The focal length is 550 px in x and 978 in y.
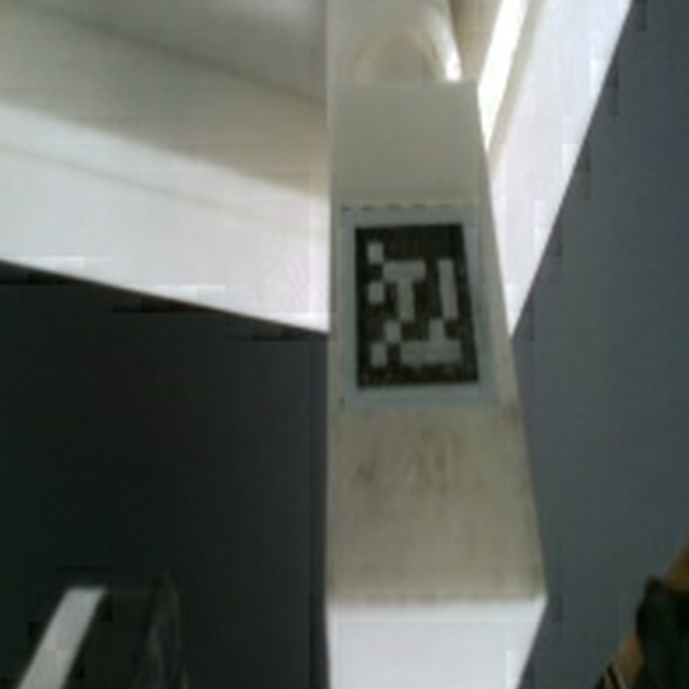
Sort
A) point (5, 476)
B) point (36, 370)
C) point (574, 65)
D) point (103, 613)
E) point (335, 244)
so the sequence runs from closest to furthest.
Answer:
point (103, 613)
point (335, 244)
point (574, 65)
point (36, 370)
point (5, 476)

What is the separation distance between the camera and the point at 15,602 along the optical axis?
0.266m

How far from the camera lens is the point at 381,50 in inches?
4.96

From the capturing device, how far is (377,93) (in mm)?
113

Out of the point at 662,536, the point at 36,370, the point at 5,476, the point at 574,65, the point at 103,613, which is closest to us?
the point at 103,613

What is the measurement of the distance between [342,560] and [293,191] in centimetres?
7.7

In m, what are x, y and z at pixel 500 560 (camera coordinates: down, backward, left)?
(0.017, -0.079, -0.022)

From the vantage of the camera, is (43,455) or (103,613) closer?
(103,613)

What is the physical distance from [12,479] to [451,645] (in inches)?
8.31

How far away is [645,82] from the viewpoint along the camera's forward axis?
6.61 inches

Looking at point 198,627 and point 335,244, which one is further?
point 198,627

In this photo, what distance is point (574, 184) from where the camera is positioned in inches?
7.18

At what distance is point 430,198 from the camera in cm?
10.3

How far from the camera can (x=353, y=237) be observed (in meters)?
0.101

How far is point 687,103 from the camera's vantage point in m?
0.171

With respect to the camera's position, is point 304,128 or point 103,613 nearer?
point 103,613

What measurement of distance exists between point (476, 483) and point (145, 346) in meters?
0.153

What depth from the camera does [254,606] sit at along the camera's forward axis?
0.277 metres

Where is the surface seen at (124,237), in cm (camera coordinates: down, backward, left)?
(-1.6, -14.8, 5.7)

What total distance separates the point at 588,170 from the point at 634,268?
35 mm

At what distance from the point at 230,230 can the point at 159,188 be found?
0.059 feet

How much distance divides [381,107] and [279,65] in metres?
0.055

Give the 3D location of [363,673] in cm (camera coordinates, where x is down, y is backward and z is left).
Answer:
(2.9, -8.6, -0.3)
